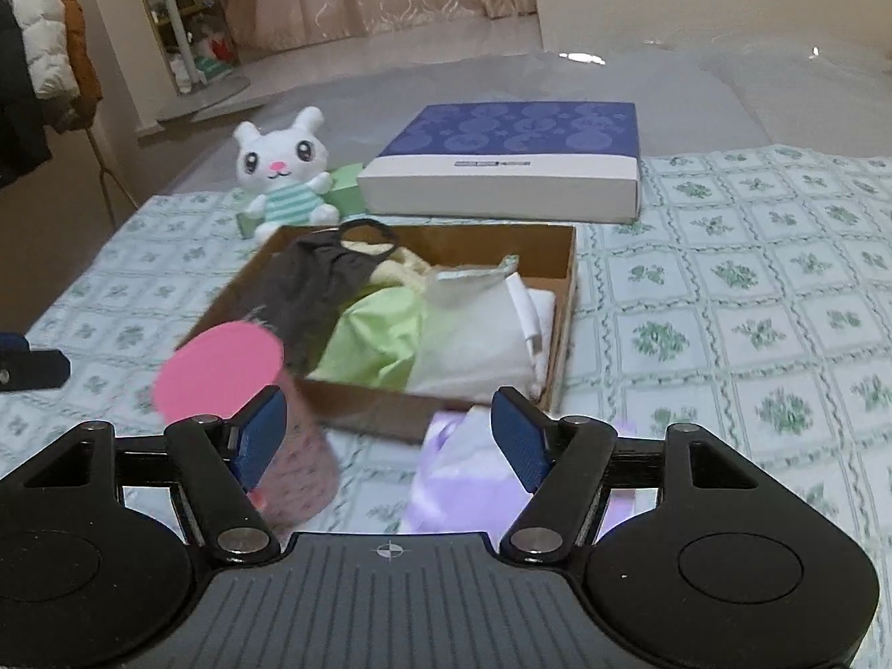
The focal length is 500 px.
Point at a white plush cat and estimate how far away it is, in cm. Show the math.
Pixel: (280, 165)
Opposite edges: (242, 184), (326, 165)
Size in pixels = √((326 − 242)² + (184 − 165)²) = 86 px
Actual size ≈ 11.6 cm
Distance from the camera = focal length × actual size ÷ size in pixels = 500 × 11.6 ÷ 86 = 67.4 cm
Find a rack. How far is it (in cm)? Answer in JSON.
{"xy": [102, 174], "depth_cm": 158.3}
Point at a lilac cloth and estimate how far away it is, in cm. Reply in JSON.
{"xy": [443, 503], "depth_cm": 26.3}
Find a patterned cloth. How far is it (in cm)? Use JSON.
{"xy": [759, 304], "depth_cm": 38.0}
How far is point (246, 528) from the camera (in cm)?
6.4
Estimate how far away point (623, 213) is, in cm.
52.2
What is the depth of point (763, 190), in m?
0.504
